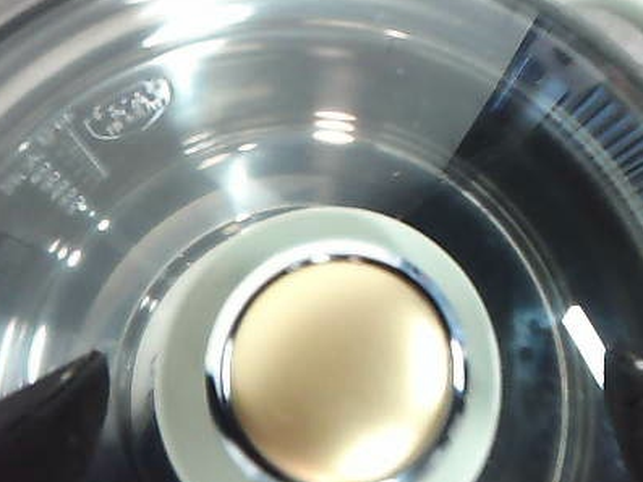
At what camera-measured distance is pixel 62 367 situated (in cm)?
12.4

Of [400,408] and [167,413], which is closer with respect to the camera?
[400,408]

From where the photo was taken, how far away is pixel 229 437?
130 mm

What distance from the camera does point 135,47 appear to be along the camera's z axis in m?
0.21

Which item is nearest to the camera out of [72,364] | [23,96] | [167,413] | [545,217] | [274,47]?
[72,364]

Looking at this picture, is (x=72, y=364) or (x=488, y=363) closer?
(x=72, y=364)

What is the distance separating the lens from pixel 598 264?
23.4 cm

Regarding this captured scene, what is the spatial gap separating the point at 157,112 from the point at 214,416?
120 mm

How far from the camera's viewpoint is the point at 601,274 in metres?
0.23

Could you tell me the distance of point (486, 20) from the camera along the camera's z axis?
21.2cm

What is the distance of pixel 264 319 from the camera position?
0.434 feet

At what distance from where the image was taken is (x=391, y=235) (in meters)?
0.15

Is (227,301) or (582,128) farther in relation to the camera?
(582,128)

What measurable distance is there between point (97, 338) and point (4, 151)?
0.232 feet

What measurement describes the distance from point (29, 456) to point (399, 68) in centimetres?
16.1

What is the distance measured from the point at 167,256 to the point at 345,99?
0.08m

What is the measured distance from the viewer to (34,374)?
8.84 inches

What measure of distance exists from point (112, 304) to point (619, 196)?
0.16 meters

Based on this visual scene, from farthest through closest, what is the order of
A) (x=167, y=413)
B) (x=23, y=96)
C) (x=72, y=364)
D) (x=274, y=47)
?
(x=274, y=47)
(x=23, y=96)
(x=167, y=413)
(x=72, y=364)

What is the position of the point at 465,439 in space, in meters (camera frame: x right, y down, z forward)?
(0.029, 0.039, 0.146)

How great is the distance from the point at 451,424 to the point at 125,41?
5.34 inches

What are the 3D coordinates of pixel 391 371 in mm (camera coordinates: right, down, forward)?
(12, 23, 130)

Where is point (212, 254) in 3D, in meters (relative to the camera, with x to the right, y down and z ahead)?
(-0.022, 0.003, 0.152)
